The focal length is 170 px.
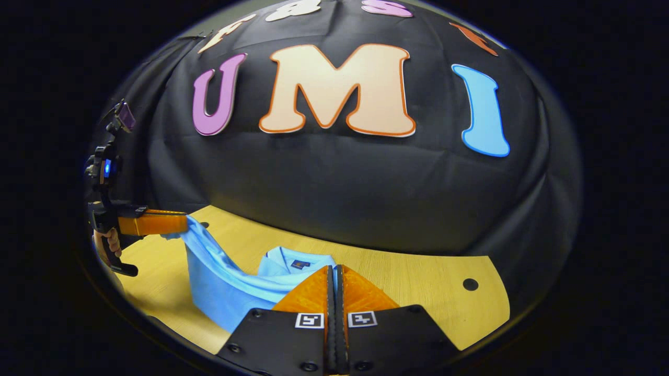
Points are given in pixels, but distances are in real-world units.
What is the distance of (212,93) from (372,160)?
538 millimetres

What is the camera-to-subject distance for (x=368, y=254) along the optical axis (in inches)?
16.69

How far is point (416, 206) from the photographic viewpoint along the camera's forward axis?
0.357 m

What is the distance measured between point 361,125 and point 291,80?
0.216m

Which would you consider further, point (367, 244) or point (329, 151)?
point (367, 244)

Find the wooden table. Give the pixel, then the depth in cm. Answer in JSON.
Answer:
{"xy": [418, 272], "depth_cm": 33.7}

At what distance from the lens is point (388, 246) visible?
0.425m

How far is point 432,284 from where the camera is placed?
28.9cm

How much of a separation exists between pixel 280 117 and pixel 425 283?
56.0 cm

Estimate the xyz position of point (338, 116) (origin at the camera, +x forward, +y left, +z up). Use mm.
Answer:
(322, -8, 184)

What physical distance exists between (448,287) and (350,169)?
0.403m

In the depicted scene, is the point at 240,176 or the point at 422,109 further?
the point at 240,176

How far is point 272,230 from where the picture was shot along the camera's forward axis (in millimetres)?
503

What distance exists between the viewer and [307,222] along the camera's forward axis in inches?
17.71

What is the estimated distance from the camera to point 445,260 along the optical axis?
1.215ft

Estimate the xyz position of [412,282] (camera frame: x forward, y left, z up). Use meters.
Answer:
(0.305, -0.178, -0.238)

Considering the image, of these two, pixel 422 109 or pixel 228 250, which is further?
pixel 228 250

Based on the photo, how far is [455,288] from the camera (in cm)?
25.8

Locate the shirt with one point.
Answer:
(225,284)
